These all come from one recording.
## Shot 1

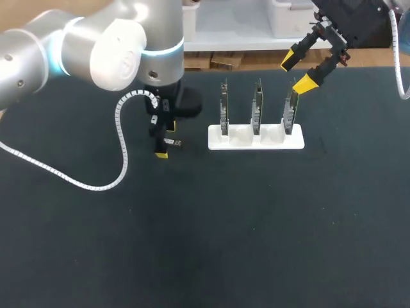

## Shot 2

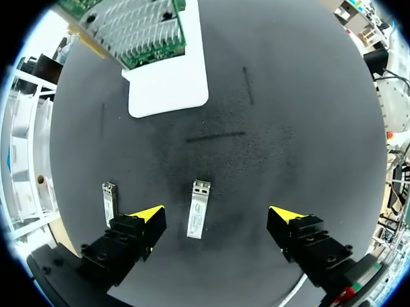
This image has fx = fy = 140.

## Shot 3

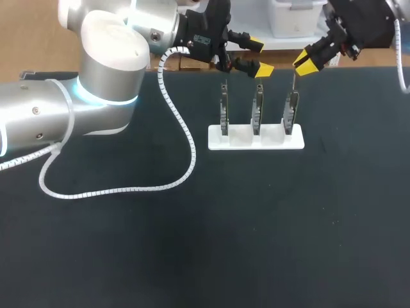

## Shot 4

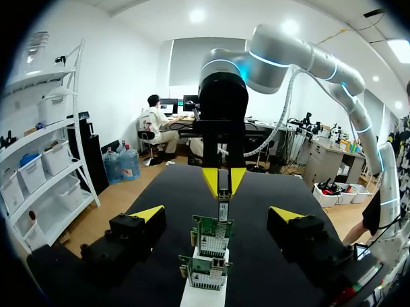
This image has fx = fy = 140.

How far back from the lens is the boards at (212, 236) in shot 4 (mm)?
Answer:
210 millimetres.
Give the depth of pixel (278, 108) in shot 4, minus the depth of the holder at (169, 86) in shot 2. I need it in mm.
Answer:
2396 millimetres.
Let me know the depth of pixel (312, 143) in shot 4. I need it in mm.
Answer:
1622 millimetres.
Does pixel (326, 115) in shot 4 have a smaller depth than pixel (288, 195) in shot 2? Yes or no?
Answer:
No.
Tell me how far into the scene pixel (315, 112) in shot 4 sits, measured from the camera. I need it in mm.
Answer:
2296 millimetres.
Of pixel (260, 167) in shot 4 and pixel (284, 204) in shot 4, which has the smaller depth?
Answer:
Pixel (284, 204) in shot 4.
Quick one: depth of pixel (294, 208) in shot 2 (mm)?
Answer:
118 millimetres.
